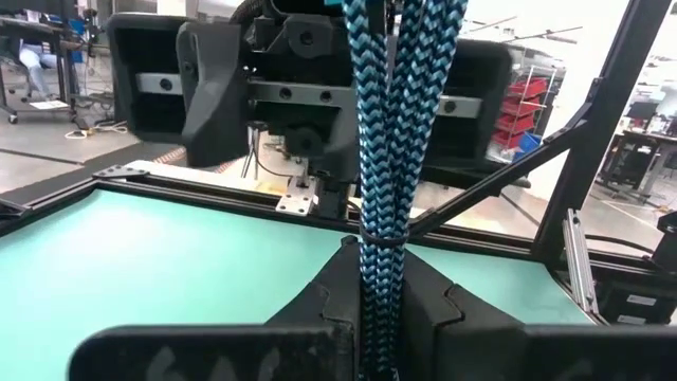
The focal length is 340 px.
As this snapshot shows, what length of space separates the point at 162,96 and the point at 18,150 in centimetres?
360.2

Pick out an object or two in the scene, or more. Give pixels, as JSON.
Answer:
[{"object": "teal USB-C cable", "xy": [383, 159]}]

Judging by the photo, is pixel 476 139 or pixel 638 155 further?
pixel 638 155

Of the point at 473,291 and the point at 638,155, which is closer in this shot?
the point at 473,291

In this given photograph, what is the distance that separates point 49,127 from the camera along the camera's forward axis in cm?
339.6

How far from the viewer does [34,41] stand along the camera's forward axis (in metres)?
3.302

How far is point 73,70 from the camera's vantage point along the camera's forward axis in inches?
139.22

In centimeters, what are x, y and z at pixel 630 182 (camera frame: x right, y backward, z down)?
(369.3, -432.0, -13.7)

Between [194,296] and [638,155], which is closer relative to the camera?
[194,296]

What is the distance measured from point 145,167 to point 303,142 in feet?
1.948

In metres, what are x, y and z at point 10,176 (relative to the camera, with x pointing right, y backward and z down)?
(-2.328, -2.380, -0.120)

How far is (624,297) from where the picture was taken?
1.853 feet

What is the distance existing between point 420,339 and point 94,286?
397 millimetres

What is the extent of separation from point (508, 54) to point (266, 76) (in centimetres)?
11.1

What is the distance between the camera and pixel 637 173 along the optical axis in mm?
4277

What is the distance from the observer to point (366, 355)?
0.258 feet

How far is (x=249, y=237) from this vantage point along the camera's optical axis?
49.5 cm

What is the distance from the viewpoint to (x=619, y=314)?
1.884 ft
